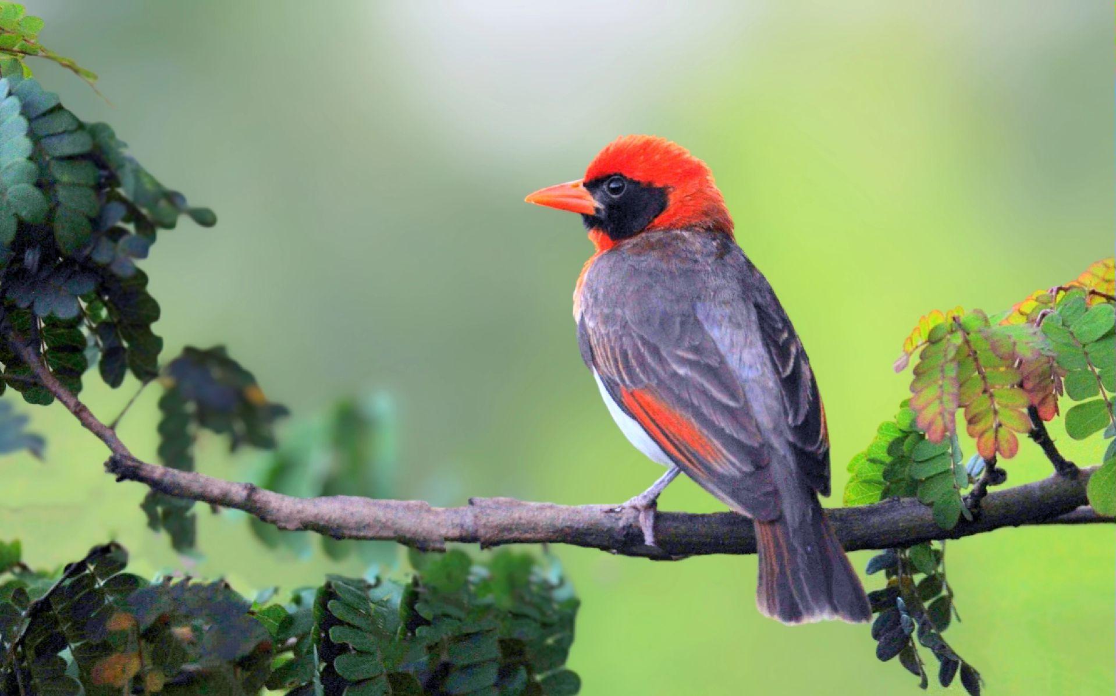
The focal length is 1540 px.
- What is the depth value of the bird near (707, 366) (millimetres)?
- 396 millimetres
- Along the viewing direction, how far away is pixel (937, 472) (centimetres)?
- 34.1 centimetres
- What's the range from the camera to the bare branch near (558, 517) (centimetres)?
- 34.1 centimetres
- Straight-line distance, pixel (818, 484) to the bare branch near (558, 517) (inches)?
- 2.8 inches
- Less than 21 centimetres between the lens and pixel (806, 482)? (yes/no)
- no
